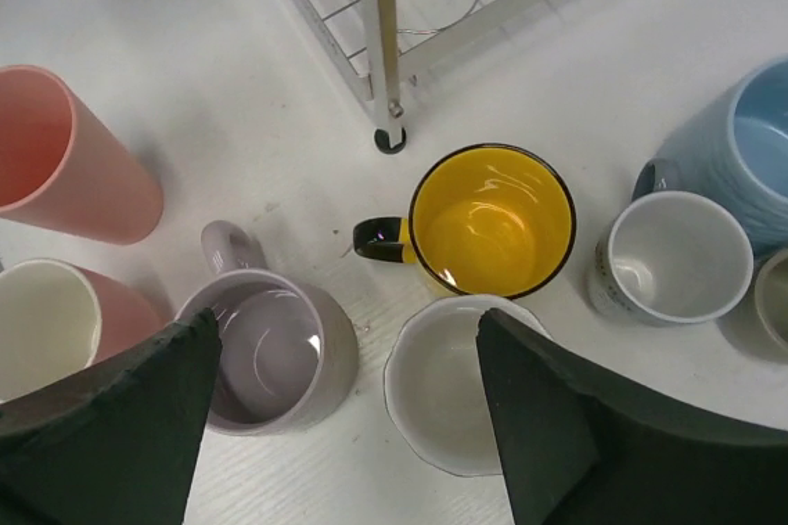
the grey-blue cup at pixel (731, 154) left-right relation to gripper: right
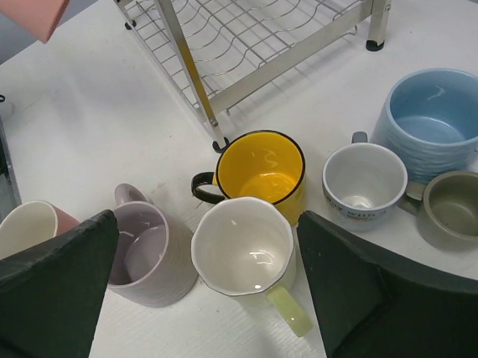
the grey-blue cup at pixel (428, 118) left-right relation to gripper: right
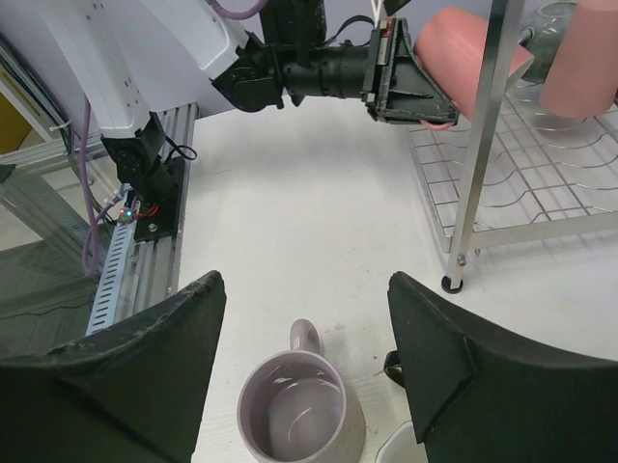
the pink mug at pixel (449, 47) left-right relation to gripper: right
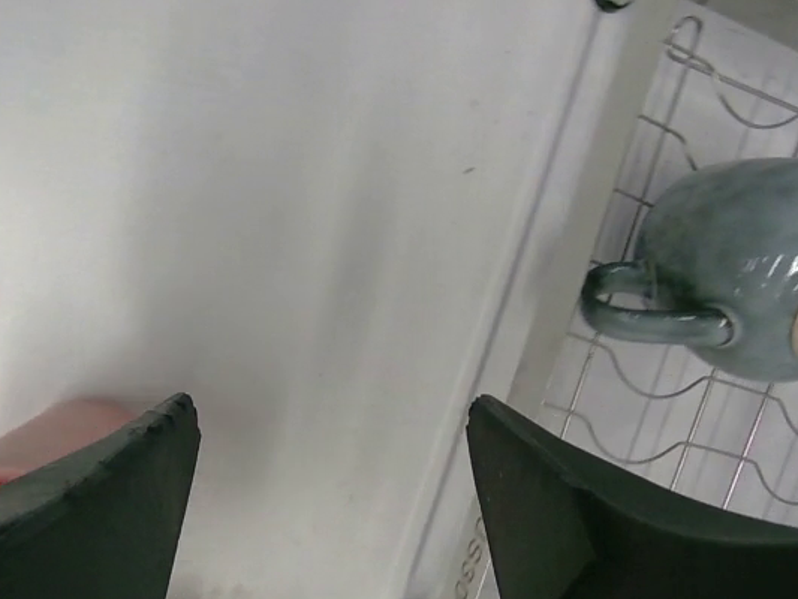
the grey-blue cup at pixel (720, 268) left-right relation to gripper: right
